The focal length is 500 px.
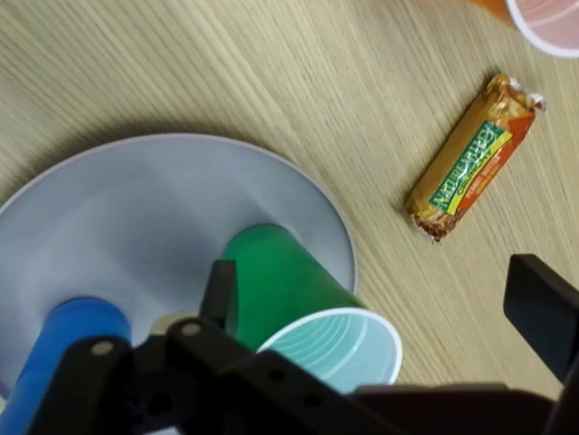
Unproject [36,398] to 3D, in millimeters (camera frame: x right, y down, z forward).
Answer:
(-128, 91, 249)

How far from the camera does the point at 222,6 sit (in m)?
0.27

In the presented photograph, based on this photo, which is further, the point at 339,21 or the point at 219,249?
the point at 219,249

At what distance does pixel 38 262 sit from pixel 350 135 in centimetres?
21.7

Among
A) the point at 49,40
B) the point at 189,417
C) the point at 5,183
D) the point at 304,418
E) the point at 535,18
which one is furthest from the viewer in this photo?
the point at 5,183

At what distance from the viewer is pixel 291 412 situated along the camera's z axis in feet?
0.26

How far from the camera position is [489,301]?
464mm

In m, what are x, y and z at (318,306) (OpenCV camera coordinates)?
(0.014, 0.044, 0.247)

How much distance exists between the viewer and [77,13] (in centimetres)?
25.6

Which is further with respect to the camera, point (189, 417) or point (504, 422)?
point (189, 417)

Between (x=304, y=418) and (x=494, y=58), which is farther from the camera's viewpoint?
(x=494, y=58)

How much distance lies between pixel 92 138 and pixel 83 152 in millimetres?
10

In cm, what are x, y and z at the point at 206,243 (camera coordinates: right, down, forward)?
(-5.7, 1.8, 34.0)

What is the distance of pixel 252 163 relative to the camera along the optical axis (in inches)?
12.38

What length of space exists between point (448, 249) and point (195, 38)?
0.26 meters

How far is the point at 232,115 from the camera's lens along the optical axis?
0.31m

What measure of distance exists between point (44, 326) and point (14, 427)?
9.6cm

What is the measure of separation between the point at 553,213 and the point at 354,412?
1.349ft

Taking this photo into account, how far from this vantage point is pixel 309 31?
294 millimetres

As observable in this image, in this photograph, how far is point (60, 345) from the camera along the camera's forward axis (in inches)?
11.43

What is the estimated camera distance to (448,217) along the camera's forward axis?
36.3cm

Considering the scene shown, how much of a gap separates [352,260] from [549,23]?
7.81 inches

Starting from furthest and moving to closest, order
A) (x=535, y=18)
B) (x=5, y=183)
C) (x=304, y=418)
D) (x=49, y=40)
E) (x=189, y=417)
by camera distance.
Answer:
(x=5, y=183), (x=49, y=40), (x=535, y=18), (x=189, y=417), (x=304, y=418)
